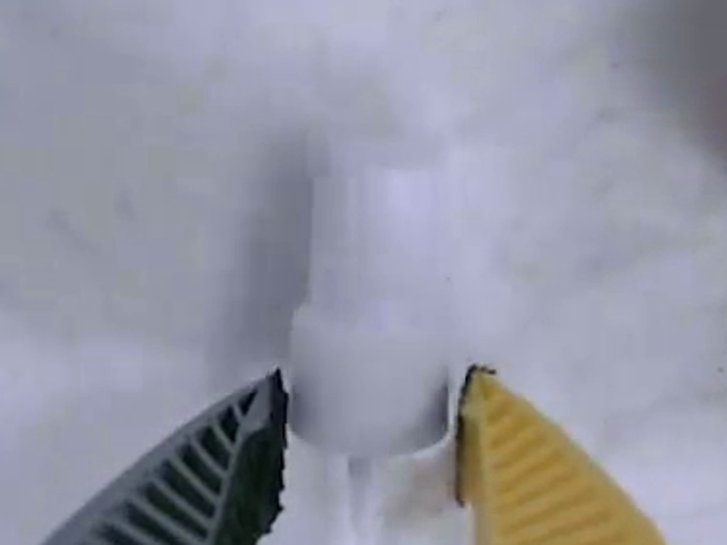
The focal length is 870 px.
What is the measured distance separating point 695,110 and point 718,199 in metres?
0.014

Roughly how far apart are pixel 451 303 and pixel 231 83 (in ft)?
0.147

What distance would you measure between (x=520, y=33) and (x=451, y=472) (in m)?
0.067

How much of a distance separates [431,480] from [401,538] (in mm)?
11

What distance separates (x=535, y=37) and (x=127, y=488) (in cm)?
7.9

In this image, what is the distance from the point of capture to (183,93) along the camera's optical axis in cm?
12.0

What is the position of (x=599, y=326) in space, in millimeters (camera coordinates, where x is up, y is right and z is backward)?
(-8, 36, -131)

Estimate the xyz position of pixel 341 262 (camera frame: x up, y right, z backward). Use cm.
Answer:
(0.1, -0.3, -10.9)

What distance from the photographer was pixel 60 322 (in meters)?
0.128

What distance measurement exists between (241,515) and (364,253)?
0.114 ft

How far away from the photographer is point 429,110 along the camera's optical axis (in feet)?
0.399

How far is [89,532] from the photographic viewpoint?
0.093 m

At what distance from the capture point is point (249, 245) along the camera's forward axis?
0.413 feet

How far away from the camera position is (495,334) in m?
0.131

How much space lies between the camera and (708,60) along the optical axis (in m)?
0.121

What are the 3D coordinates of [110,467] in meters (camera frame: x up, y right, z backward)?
(-0.030, -0.039, -0.135)

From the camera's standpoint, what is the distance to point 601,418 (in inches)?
5.33

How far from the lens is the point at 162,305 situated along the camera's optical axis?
0.128 metres
